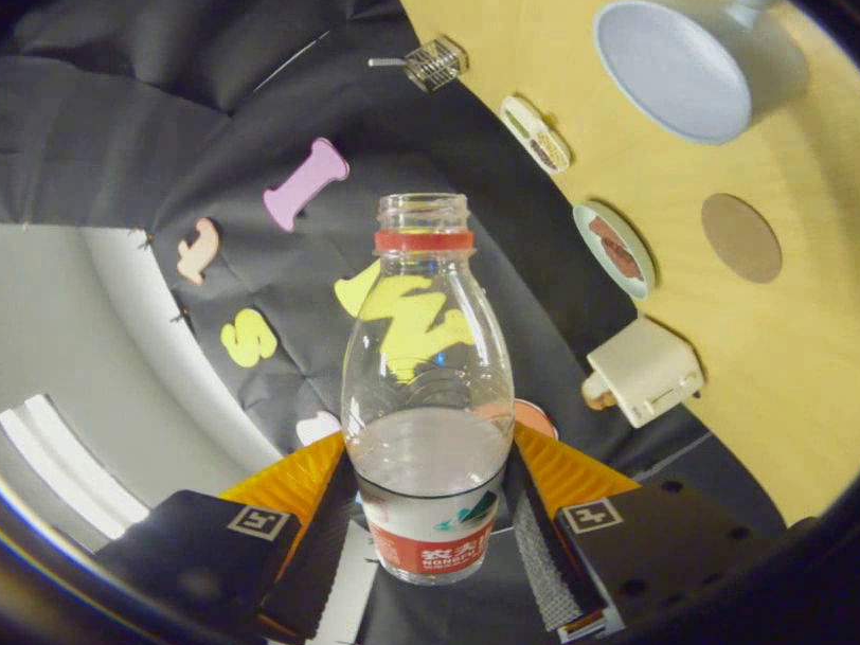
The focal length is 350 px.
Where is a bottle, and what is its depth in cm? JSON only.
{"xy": [426, 359], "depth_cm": 9.9}
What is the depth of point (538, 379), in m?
0.818
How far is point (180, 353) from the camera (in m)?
1.269
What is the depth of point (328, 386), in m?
1.061
